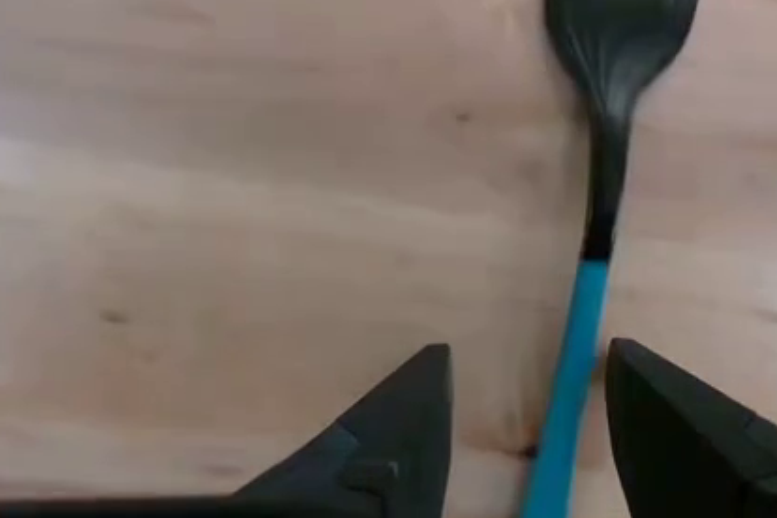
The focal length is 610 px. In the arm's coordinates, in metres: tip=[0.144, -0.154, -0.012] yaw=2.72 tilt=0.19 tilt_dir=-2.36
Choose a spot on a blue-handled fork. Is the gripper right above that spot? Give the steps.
Blue-handled fork: at (578, 344)
Going straight down, the gripper lands at: (518, 350)
Offset right in the picture ≈ 0.011 m
Offset up in the picture ≈ 0.003 m
Picture right, in the arm's axes = (cos(yaw), sin(yaw)) = (cos(2.72), sin(2.72)) = (-0.912, 0.409)
Picture up, in the arm's axes = (-sin(yaw), cos(yaw)) = (-0.409, -0.912)
Move = offset right * picture right + offset up * picture up = 0.011 * (-0.912, 0.409) + 0.003 * (-0.409, -0.912) = (-0.011, 0.002) m
Target = tip + move = (0.144, -0.154) + (-0.011, 0.002) = (0.133, -0.152) m
Length of the move = sqrt((-0.011)^2 + 0.002^2) = 0.011 m
Lined up (within 0.02 m)? 0.011 < 0.02, so yes
